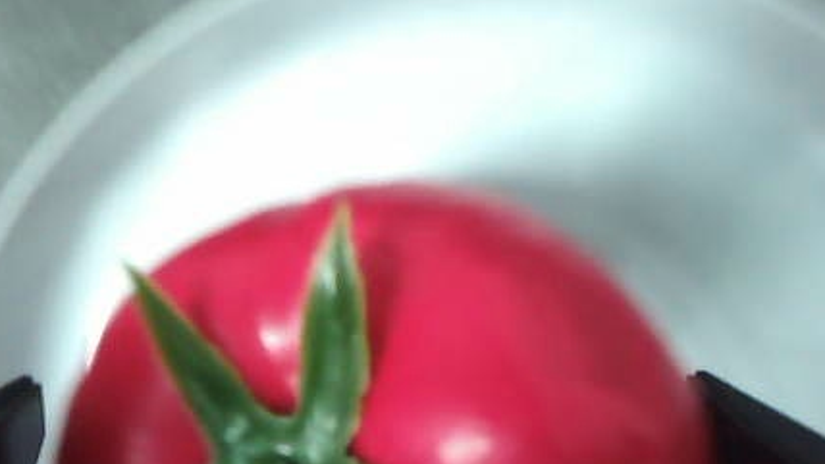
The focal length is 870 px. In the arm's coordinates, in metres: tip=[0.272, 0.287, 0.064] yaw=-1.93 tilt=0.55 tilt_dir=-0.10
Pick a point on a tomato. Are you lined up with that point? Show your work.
Tomato: at (529, 407)
Where the gripper would land: (369, 402)
Offset right in the image: about 0.021 m
Offset up in the image: about 0.004 m
Image right, in the arm's axes = (cos(yaw), sin(yaw)) = (cos(-1.93), sin(-1.93)) = (-0.352, -0.936)
Image up, in the arm's axes = (-sin(yaw), cos(yaw)) = (0.936, -0.352)
Move = offset right * image right + offset up * image up = 0.021 * (-0.352, -0.936) + 0.004 * (0.936, -0.352) = (-0.004, -0.021) m
New position = tip + move = (0.272, 0.287) + (-0.004, -0.021) = (0.268, 0.266) m
Length of the move = sqrt((-0.004)^2 + (-0.021)^2) = 0.021 m
Lined up (within 0.02 m)? 0.021 >= 0.02, so no
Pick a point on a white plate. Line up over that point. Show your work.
White plate: at (752, 156)
Where the gripper would land: (369, 402)
Offset right in the image: about 0.062 m
Offset up in the image: about 0.042 m
Image right, in the arm's axes = (cos(yaw), sin(yaw)) = (cos(-1.93), sin(-1.93)) = (-0.352, -0.936)
Image up, in the arm's axes = (-sin(yaw), cos(yaw)) = (0.936, -0.352)
Move = offset right * image right + offset up * image up = 0.062 * (-0.352, -0.936) + 0.042 * (0.936, -0.352) = (0.017, -0.073) m
New position = tip + move = (0.272, 0.287) + (0.017, -0.073) = (0.289, 0.214) m
Length of the move = sqrt(0.017^2 + (-0.073)^2) = 0.075 m
Lined up to begin with (within 0.02 m)? 0.075 >= 0.02, so no
